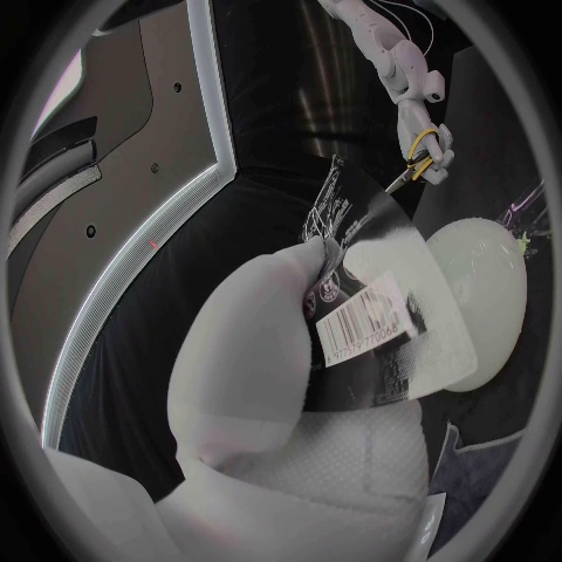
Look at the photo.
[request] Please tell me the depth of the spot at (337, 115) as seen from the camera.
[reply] 75.7 cm
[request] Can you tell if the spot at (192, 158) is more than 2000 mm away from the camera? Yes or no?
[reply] no
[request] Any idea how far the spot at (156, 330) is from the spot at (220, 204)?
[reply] 90.7 cm
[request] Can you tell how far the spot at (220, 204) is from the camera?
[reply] 121.0 cm
